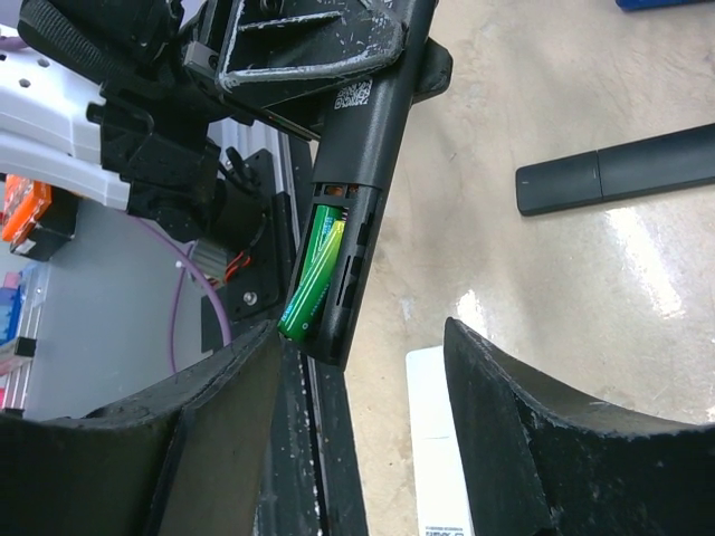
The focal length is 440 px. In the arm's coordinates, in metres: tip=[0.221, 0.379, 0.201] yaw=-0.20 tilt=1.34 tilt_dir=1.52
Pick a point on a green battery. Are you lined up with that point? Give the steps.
Green battery: pixel (304, 307)
Going straight down, the gripper lands at: (362, 327)
Gap right in the image ≈ -0.015 m
Gap up in the image ≈ 0.005 m
Image right, in the arm's axes = (cos(yaw), sin(yaw)) = (cos(-0.20), sin(-0.20)) = (0.980, -0.199)
Image up, in the arm's axes = (-sin(yaw), cos(yaw)) = (0.199, 0.980)
Move = gap right * image right + gap up * image up = -0.015 * (0.980, -0.199) + 0.005 * (0.199, 0.980) = (-0.014, 0.008) m
New position = tip + move = (0.221, 0.379) + (-0.014, 0.008) = (0.207, 0.387) m
Length of the move = sqrt((-0.014)^2 + 0.008^2) = 0.016 m
Lined up (within 0.02 m)? 0.016 < 0.02, so yes
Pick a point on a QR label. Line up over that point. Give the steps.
QR label: pixel (353, 95)
Going straight down, the gripper lands at: (362, 327)
Gap right in the image ≈ 0.014 m (measured parallel to the ground, though from here the point appears left of the landing spot)
Gap up in the image ≈ 0.072 m
Image right, in the arm's axes = (cos(yaw), sin(yaw)) = (cos(-0.20), sin(-0.20)) = (0.980, -0.199)
Image up, in the arm's axes = (-sin(yaw), cos(yaw)) = (0.199, 0.980)
Move = gap right * image right + gap up * image up = 0.014 * (0.980, -0.199) + 0.072 * (0.199, 0.980) = (0.028, 0.068) m
New position = tip + move = (0.221, 0.379) + (0.028, 0.068) = (0.249, 0.447) m
Length of the move = sqrt(0.028^2 + 0.068^2) = 0.074 m
Lined up already (within 0.02 m)? 0.074 >= 0.02, so no
